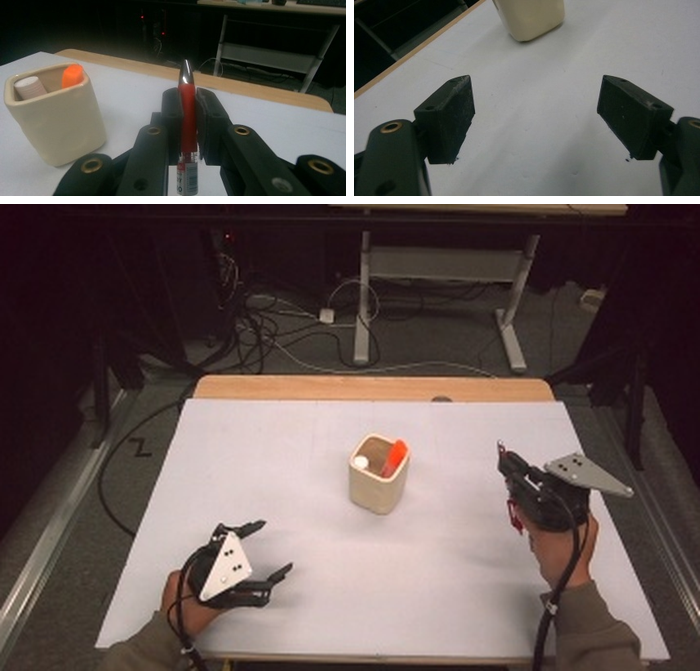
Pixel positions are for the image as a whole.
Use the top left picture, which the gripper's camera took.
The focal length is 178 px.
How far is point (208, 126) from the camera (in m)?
0.075
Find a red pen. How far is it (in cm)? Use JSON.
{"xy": [188, 118], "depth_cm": 9.4}
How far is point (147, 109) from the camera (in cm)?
33.0
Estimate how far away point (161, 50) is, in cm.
198.6
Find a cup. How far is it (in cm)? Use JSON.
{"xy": [52, 111], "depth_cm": 18.6}
